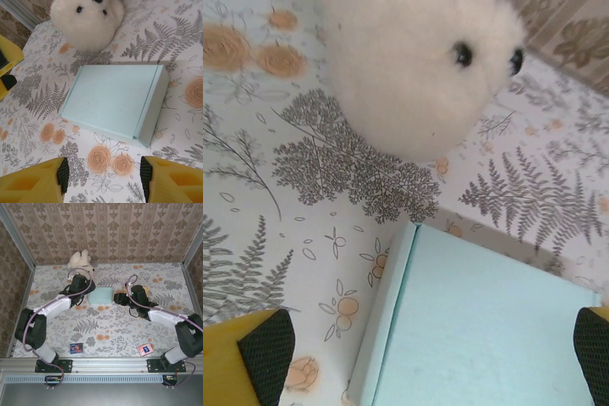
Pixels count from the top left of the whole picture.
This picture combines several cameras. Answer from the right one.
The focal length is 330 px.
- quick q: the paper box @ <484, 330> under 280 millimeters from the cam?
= Yes
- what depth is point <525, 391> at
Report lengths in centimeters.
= 18.7
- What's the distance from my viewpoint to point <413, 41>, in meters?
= 0.176
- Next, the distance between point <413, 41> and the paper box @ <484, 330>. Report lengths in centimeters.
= 16.8
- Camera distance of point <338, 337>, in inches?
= 8.0
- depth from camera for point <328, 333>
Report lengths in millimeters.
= 203
